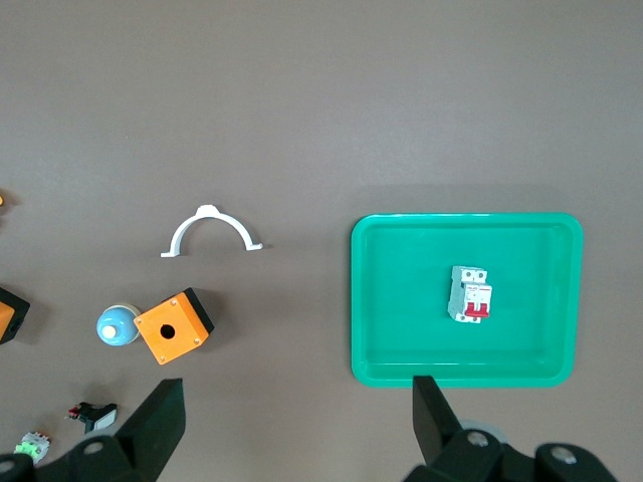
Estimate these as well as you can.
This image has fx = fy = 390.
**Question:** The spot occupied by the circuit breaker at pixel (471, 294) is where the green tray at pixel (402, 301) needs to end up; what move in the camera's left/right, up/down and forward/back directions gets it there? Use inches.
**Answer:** 3.2 to the right, 0.8 up and 2.8 back

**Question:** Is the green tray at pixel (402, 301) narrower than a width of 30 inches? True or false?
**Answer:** True.

